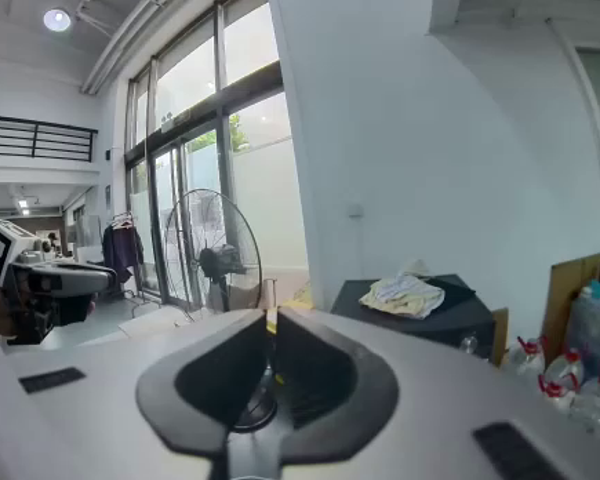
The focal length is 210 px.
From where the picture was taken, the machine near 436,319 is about 67 cm away.
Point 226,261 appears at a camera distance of 105 cm.
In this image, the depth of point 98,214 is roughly 324 cm.
